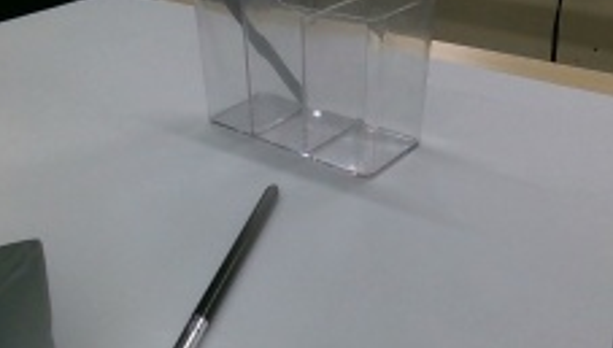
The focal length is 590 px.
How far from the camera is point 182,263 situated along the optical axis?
0.256m

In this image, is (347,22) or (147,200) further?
(147,200)

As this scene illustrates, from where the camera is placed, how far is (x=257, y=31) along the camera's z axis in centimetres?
31.9

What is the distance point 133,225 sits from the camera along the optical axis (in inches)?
11.15

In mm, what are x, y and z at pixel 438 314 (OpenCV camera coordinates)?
(51, 55, 226)

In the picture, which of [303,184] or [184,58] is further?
[184,58]

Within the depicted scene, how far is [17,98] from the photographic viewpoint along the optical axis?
427 millimetres

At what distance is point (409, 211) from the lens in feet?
0.946

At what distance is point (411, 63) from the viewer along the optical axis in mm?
311

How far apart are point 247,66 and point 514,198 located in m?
0.161

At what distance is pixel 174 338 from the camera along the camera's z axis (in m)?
0.217

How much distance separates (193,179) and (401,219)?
115 mm

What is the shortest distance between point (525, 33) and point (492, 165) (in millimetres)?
1274

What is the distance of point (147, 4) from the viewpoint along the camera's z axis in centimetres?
65.1

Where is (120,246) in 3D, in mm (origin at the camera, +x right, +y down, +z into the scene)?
(-87, 34, 267)

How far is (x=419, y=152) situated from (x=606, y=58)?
1.261 metres

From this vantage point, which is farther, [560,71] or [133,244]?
[560,71]
